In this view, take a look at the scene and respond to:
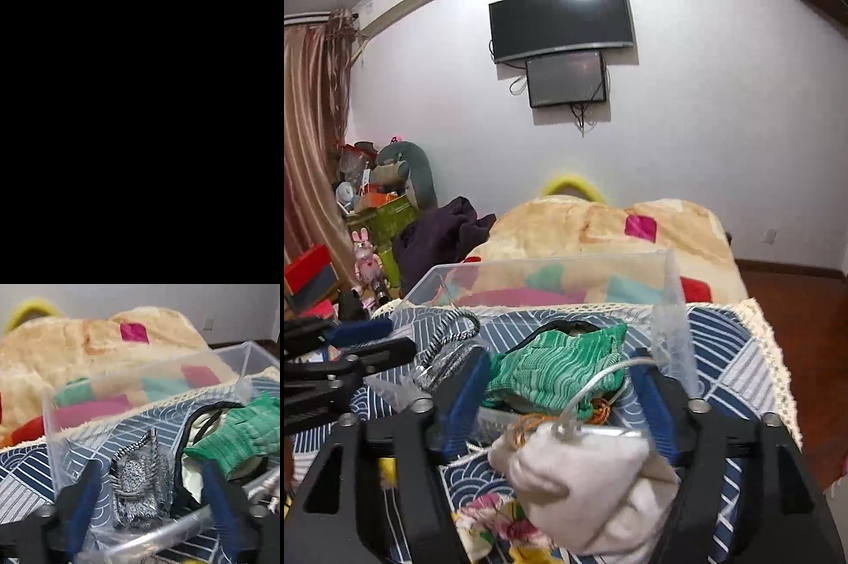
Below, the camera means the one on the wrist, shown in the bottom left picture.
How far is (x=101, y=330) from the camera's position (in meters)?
0.648

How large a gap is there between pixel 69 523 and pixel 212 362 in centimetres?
24.3

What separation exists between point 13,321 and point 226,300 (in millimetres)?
1527

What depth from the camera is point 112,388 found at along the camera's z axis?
9.48 inches

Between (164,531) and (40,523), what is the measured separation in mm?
75

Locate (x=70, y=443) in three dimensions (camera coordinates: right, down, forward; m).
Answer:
(-0.078, 0.023, 0.261)

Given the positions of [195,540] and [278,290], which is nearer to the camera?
[195,540]

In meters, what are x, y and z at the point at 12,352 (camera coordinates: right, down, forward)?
(-0.365, -0.193, 0.584)

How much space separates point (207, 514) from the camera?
0.426 feet

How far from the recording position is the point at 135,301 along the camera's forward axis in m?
1.383

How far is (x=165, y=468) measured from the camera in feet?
0.650

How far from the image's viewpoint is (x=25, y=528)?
0.232 feet

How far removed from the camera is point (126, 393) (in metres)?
0.254

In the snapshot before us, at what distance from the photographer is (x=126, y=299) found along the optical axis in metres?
1.348

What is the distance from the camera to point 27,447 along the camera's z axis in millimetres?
275

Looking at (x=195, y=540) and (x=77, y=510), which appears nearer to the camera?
(x=77, y=510)

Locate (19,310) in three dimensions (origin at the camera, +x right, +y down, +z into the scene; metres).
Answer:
(-0.702, -0.630, 1.123)

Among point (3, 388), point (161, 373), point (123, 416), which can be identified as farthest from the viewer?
point (3, 388)

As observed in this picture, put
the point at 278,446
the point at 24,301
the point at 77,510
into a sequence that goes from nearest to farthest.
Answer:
the point at 77,510, the point at 278,446, the point at 24,301

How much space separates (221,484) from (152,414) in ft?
0.639

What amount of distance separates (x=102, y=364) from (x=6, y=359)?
28.3 centimetres

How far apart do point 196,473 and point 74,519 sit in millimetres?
147
